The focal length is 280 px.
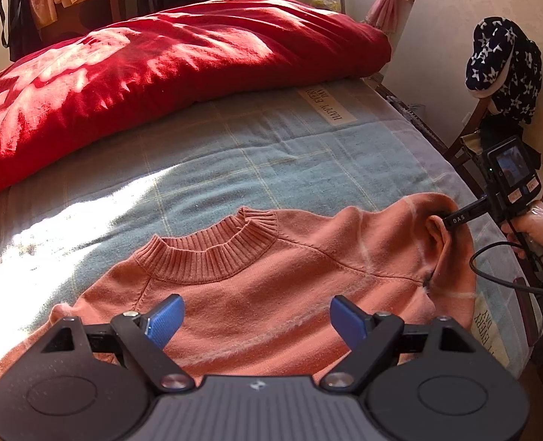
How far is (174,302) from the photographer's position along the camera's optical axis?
4.91 inches

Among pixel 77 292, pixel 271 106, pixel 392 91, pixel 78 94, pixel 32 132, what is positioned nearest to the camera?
pixel 77 292

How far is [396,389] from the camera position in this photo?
53 mm

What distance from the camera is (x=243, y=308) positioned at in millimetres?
319

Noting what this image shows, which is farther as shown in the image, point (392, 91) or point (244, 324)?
point (392, 91)

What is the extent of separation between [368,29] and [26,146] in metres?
0.870

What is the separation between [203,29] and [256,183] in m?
0.439

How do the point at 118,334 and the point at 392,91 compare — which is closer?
the point at 118,334

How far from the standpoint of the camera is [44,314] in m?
0.278

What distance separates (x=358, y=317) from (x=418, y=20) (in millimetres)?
1847

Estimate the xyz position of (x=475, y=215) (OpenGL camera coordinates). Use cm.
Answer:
(30.7, 1.2, -33.6)

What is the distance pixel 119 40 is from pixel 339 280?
29.46 inches

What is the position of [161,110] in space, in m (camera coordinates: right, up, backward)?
(-0.205, 0.210, -0.469)

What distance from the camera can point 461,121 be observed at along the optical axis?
4.063 feet

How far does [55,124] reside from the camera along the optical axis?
0.363 m

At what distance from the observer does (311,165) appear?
482 millimetres

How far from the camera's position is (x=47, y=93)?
1.238 feet

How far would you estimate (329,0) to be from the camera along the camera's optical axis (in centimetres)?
168.4

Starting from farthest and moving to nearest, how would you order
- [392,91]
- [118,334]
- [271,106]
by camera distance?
1. [392,91]
2. [271,106]
3. [118,334]

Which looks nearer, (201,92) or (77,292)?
(77,292)

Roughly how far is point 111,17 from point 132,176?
1.363 m

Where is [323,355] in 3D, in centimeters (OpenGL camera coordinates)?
(6.3, -15.7, -29.4)

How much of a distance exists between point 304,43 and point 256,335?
0.605 meters
